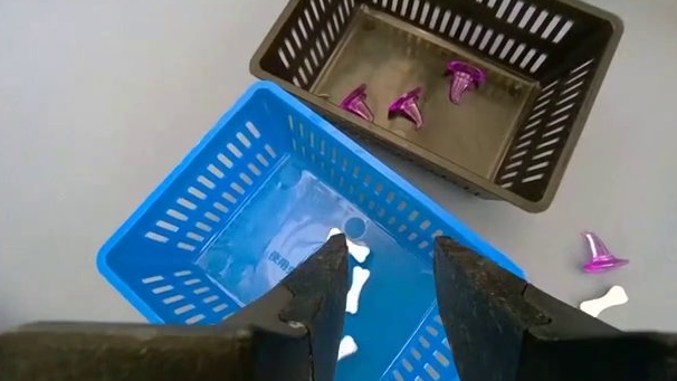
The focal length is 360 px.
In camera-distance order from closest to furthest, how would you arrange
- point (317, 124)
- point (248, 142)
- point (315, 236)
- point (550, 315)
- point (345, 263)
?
point (550, 315)
point (345, 263)
point (317, 124)
point (248, 142)
point (315, 236)

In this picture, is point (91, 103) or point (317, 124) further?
point (91, 103)

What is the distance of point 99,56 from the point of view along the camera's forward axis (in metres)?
0.246

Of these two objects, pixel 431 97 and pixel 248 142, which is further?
pixel 431 97

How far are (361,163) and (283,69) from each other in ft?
0.248

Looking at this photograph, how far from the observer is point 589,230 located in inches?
8.19

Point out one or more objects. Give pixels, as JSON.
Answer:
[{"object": "blue mesh basket", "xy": [198, 227]}]

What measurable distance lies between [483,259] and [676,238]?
0.664 feet

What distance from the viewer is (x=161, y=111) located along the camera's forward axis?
23.5 centimetres

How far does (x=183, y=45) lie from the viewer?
0.245 meters

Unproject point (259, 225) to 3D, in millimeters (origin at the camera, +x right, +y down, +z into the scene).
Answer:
(-46, 20, 214)

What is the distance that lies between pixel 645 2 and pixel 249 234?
0.303m

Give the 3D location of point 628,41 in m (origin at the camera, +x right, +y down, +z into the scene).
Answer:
(0.192, -0.099, 0.233)

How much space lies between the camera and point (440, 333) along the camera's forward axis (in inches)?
7.53

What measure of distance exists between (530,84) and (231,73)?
7.56 inches

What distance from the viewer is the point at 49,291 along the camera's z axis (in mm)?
213

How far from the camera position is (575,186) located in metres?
0.214

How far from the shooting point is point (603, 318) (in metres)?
0.197
